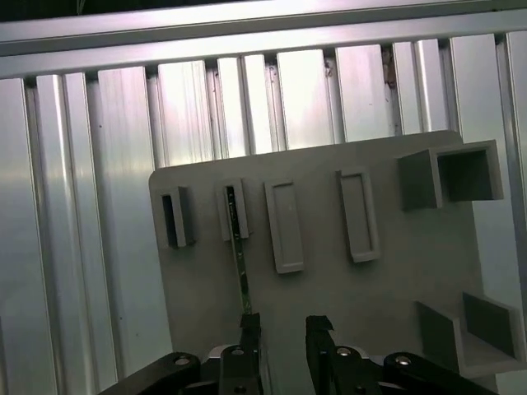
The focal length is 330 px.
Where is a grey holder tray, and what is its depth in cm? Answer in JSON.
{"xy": [335, 250], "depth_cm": 21.0}
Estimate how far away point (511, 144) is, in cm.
22.4
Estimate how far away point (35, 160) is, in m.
0.214
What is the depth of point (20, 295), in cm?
21.2
